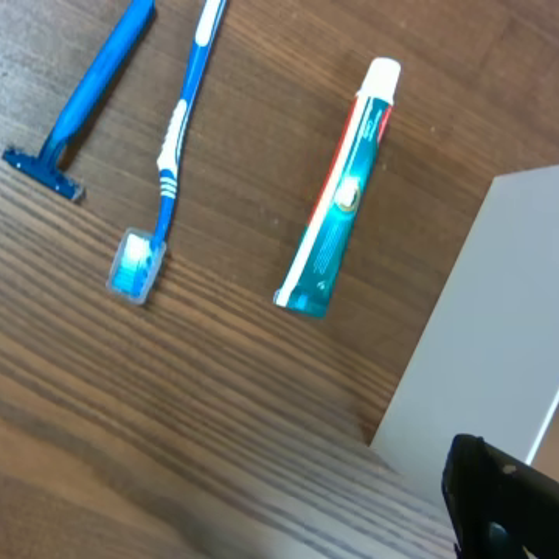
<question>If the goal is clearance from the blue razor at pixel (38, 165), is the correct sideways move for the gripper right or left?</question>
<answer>Right</answer>
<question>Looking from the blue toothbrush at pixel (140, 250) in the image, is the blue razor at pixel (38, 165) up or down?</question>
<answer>Up</answer>
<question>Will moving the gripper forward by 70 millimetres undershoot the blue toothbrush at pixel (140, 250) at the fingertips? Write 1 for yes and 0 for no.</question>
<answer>1</answer>
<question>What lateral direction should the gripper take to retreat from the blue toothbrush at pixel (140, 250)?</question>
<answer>Right</answer>
